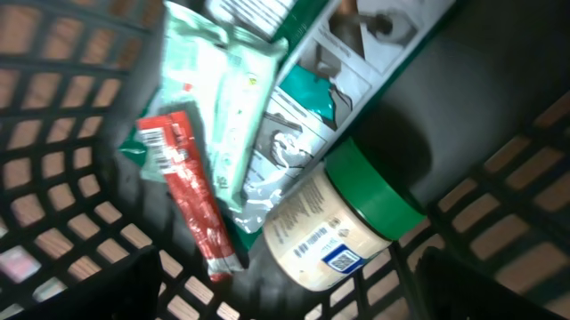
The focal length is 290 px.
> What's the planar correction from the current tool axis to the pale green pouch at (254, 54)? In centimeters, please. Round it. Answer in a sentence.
The in-plane displacement from the gripper axis to the pale green pouch at (254, 54) amounts to 2 cm left and 5 cm up.
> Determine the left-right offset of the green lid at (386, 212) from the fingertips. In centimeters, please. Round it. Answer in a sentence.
Laterally, the green lid at (386, 212) lies away from the gripper tips by 5 cm right.
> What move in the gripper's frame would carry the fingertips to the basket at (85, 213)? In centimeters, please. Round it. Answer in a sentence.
The TCP reaches the basket at (85, 213) after a tool-frame translation of 16 cm left, 7 cm down and 12 cm forward.
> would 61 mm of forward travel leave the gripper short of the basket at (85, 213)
Yes.
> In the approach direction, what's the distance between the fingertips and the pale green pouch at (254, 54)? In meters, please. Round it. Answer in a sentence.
Measured along the approach axis, the fingertips are short of the pale green pouch at (254, 54) by 0.12 m.
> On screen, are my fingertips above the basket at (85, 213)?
No.
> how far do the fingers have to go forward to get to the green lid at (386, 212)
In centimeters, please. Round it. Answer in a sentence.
Projected onto the approach axis, the distance from the fingertips to the green lid at (386, 212) comes to 5 cm.
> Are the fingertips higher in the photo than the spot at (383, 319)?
Yes.
